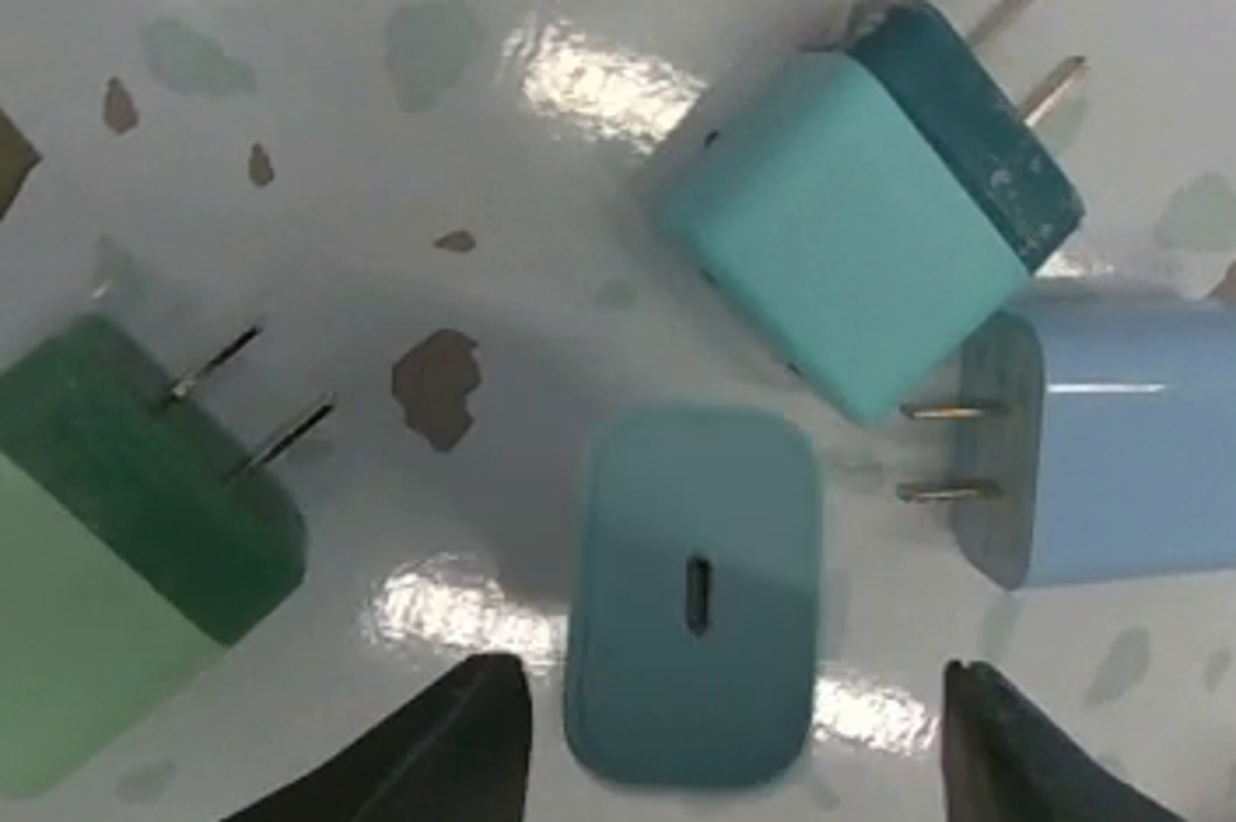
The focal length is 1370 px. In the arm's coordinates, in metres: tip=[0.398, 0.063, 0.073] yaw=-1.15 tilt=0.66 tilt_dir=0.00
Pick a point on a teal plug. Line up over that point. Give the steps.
Teal plug: at (880, 201)
Spot straight below the gripper: (621, 525)
Error right in the image: about 0.030 m
Error up in the image: about 0.049 m
Image right, in the arm's axes = (cos(yaw), sin(yaw)) = (cos(-1.15), sin(-1.15)) = (0.408, -0.913)
Image up, in the arm's axes = (-sin(yaw), cos(yaw)) = (0.913, 0.408)
Move = error right * image right + error up * image up = 0.030 * (0.408, -0.913) + 0.049 * (0.913, 0.408) = (0.057, -0.007) m
Target = tip + move = (0.398, 0.063) + (0.057, -0.007) = (0.455, 0.056) m
Distance to move = sqrt(0.057^2 + (-0.007)^2) = 0.057 m
Lined up before moving (within 0.02 m)? 0.057 >= 0.02, so no
